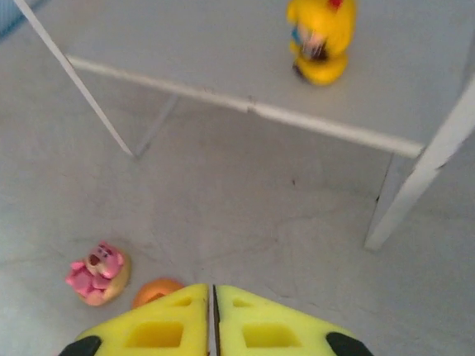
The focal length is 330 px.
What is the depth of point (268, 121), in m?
0.399
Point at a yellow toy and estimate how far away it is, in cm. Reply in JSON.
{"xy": [321, 11], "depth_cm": 16.8}
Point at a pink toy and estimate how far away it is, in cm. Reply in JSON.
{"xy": [99, 276], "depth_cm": 30.9}
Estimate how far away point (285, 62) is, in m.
0.218
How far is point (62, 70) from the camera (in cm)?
53.4
